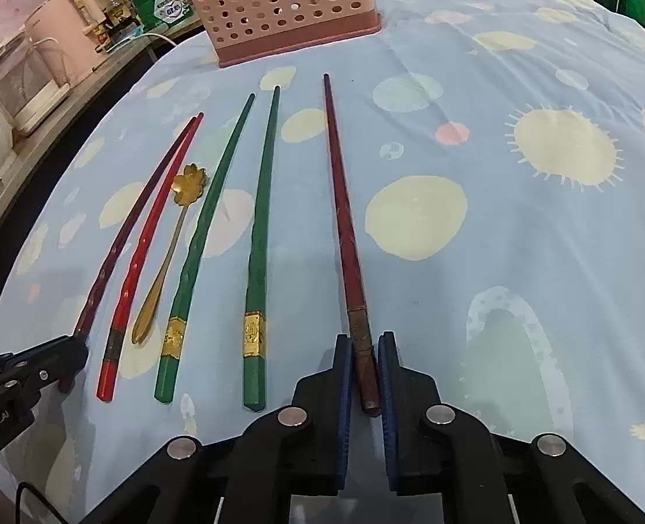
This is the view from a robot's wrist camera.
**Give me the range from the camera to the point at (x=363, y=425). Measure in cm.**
11.4 centimeters

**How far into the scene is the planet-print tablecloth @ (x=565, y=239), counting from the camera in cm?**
12.5 centimeters

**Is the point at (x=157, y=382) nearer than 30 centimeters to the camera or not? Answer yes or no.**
Yes

